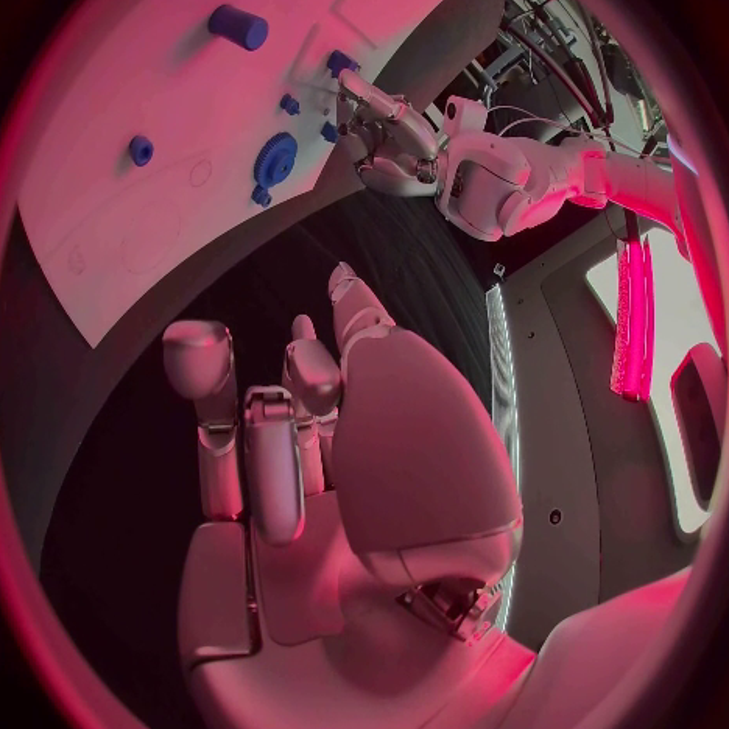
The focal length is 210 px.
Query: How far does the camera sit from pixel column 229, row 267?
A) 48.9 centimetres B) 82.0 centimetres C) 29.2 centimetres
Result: C)
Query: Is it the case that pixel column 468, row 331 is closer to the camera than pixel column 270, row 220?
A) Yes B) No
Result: B)
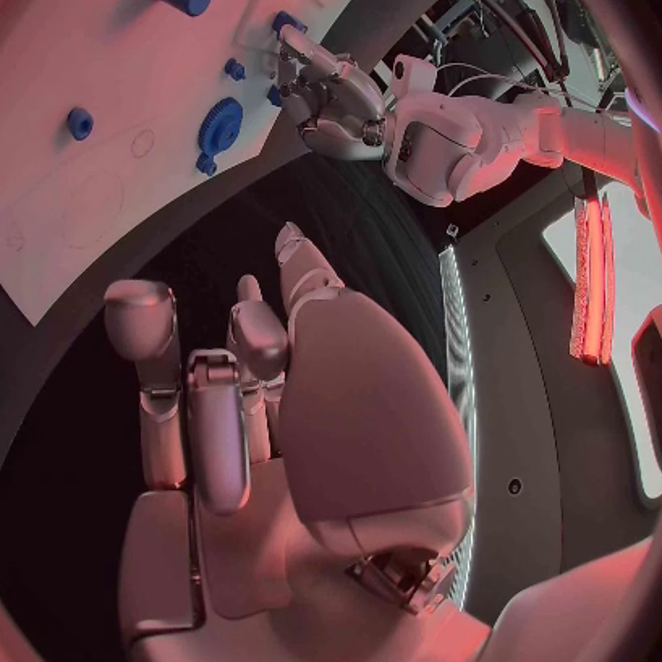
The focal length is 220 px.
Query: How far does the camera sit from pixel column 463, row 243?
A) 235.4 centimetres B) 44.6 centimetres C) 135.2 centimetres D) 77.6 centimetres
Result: A)
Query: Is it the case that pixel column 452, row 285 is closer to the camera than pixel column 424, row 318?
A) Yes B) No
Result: B)
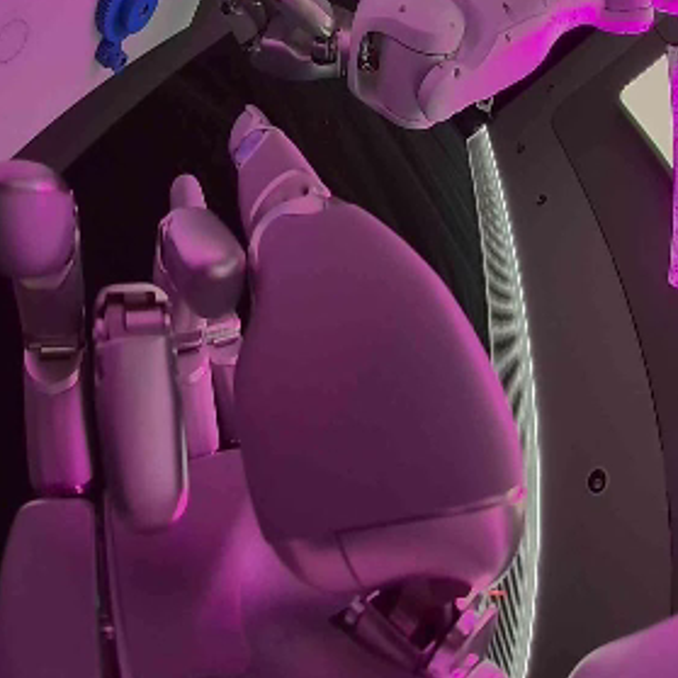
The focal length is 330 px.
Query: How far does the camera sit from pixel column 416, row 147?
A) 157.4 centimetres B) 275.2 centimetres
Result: A)
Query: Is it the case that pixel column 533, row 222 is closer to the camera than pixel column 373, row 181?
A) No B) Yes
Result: A)
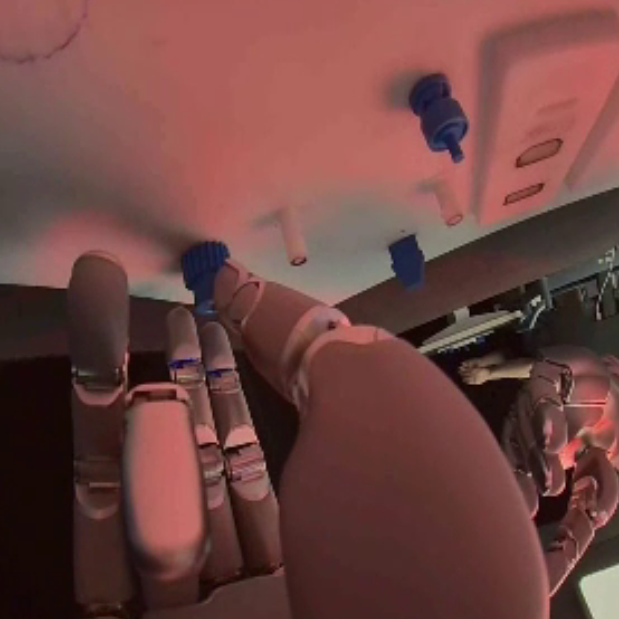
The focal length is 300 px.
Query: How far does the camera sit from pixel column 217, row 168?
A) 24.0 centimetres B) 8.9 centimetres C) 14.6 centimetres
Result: B)
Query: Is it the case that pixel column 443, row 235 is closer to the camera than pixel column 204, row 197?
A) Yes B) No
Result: B)
